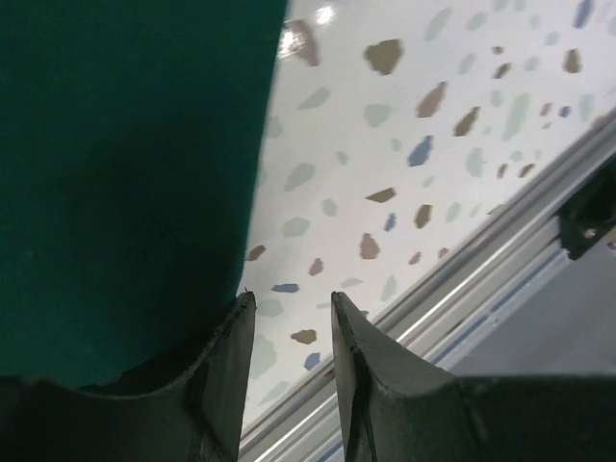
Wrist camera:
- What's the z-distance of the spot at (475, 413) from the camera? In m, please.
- 0.032 m
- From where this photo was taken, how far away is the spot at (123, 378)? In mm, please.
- 71 mm
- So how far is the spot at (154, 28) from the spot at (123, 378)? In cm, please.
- 10.5 cm
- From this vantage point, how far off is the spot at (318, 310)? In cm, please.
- 22.3 cm
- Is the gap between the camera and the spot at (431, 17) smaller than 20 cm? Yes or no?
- yes
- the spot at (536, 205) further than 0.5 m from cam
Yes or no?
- no
